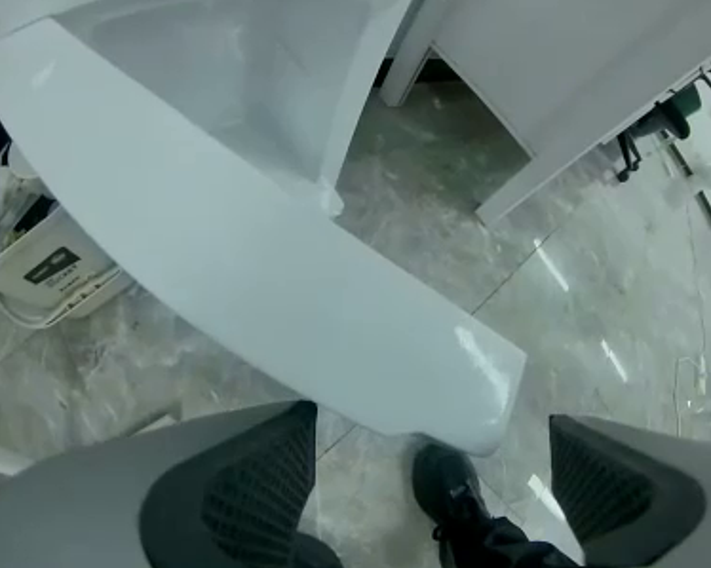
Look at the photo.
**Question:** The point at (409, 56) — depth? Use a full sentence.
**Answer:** The distance between the lens and the point at (409, 56) is 55.9 cm.

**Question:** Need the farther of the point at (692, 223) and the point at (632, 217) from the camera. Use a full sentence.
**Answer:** Of the pair the point at (692, 223) and the point at (632, 217), the one farther out is the point at (692, 223).

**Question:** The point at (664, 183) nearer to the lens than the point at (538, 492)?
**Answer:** nope

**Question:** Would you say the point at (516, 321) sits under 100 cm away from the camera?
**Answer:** yep

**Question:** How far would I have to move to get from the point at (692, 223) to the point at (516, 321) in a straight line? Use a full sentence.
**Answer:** Between the point at (692, 223) and the point at (516, 321), the distance is 316.2 cm.

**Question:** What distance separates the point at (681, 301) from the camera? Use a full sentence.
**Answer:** Relative to the camera, the point at (681, 301) sits at a depth of 91.4 cm.

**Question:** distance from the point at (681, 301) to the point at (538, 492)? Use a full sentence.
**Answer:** The direct distance between the point at (681, 301) and the point at (538, 492) works out to 149.4 cm.

